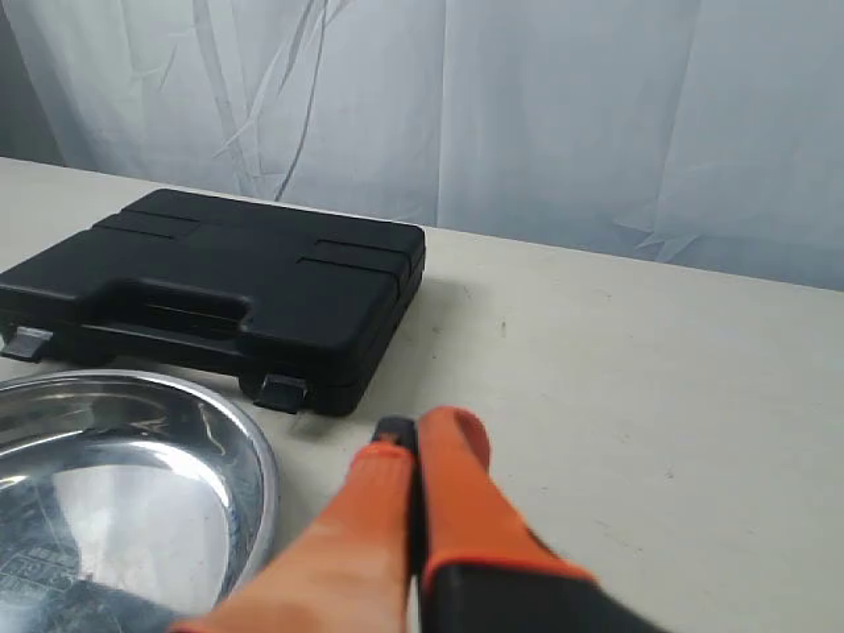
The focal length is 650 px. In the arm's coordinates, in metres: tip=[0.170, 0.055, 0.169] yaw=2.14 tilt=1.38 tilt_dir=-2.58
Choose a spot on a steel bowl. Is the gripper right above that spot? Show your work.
Steel bowl: at (139, 482)
Spot straight below the gripper: below the picture
Gap right in the picture ≈ -0.152 m
Gap up in the picture ≈ 0.177 m
Picture right, in the arm's axes = (cos(yaw), sin(yaw)) = (cos(2.14), sin(2.14)) = (-0.539, 0.842)
Picture up, in the arm's axes = (-sin(yaw), cos(yaw)) = (-0.842, -0.539)
Move = gap right × picture right + gap up × picture up = -0.152 × (-0.539, 0.842) + 0.177 × (-0.842, -0.539) = (-0.067, -0.223) m
Goal = tip + move = (0.170, 0.055) + (-0.067, -0.223) = (0.103, -0.168) m
Distance to move = √((-0.067)² + (-0.223)²) = 0.233 m
Lined up (within 0.02 m)? 0.233 ≥ 0.02, so no
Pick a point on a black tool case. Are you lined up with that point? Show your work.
Black tool case: at (285, 300)
Spot straight below the gripper: below the picture
Gap right in the picture ≈ -0.085 m
Gap up in the picture ≈ 0.295 m
Picture right, in the arm's axes = (cos(yaw), sin(yaw)) = (cos(2.14), sin(2.14)) = (-0.539, 0.842)
Picture up, in the arm's axes = (-sin(yaw), cos(yaw)) = (-0.842, -0.539)
Move = gap right × picture right + gap up × picture up = -0.085 × (-0.539, 0.842) + 0.295 × (-0.842, -0.539) = (-0.203, -0.231) m
Goal = tip + move = (0.170, 0.055) + (-0.203, -0.231) = (-0.033, -0.176) m
Distance to move = √((-0.203)² + (-0.231)²) = 0.308 m
Lined up (within 0.02 m)? 0.308 ≥ 0.02, so no
